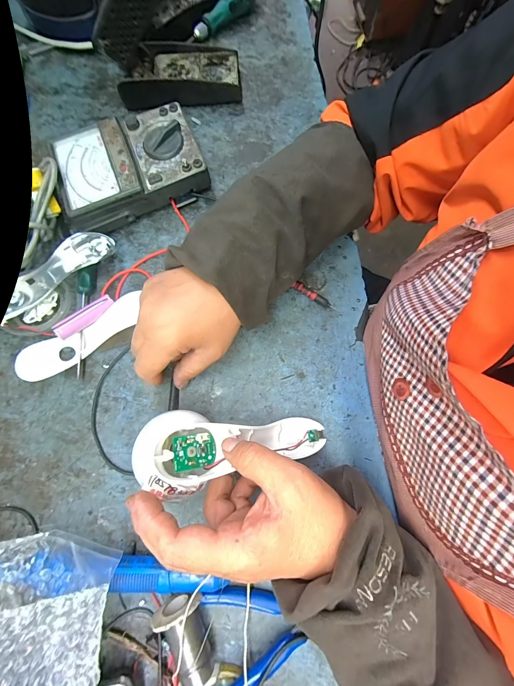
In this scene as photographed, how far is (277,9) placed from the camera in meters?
0.453

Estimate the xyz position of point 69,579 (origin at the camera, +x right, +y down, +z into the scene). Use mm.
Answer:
(-160, 201, 246)

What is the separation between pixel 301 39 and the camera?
43.4 cm

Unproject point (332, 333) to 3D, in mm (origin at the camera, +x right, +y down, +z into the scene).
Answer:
(86, -11, 329)

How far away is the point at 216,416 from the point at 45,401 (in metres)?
0.189

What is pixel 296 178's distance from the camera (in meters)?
0.257

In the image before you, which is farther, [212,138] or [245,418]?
[212,138]

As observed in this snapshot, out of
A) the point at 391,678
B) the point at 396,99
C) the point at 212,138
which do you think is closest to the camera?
the point at 391,678

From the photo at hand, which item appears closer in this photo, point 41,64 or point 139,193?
point 139,193

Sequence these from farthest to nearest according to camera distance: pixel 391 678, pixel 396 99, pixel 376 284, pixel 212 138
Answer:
pixel 376 284
pixel 212 138
pixel 396 99
pixel 391 678

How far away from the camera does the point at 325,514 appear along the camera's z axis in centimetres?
19.3

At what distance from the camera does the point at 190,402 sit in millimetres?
313

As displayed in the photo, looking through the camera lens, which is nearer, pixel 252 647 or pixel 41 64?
pixel 252 647

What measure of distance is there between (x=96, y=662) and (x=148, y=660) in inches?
2.43

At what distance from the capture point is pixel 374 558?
0.182m

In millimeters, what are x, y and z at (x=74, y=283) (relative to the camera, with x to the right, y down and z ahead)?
(-218, -71, 344)

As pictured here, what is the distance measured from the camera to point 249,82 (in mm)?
412

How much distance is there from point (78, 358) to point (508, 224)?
384mm

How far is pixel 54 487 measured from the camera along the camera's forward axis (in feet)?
0.979

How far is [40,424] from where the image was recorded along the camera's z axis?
1.023ft

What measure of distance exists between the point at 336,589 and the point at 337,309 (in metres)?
0.253

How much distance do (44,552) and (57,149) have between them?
0.424 meters

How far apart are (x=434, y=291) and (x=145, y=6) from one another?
43.0 centimetres
